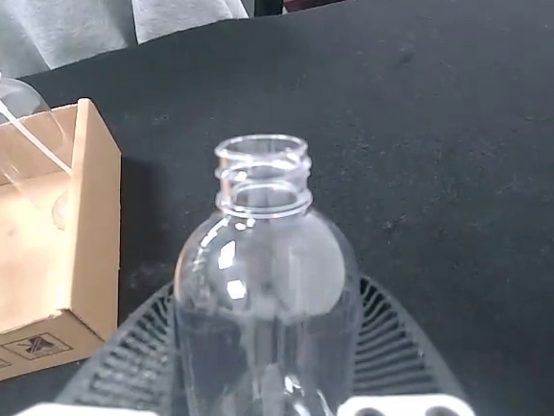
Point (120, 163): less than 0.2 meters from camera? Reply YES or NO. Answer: NO
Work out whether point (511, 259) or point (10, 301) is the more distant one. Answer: point (10, 301)
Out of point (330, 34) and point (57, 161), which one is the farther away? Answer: point (330, 34)
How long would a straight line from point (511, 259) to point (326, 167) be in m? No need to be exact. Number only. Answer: 0.11
